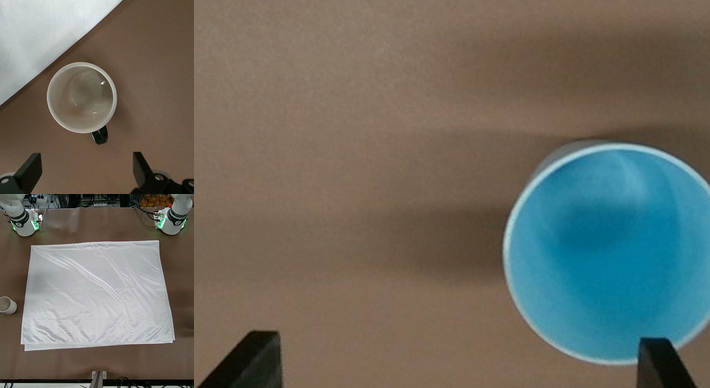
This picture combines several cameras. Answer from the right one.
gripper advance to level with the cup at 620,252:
11.6 centimetres
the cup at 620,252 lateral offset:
Right: 6.6 centimetres
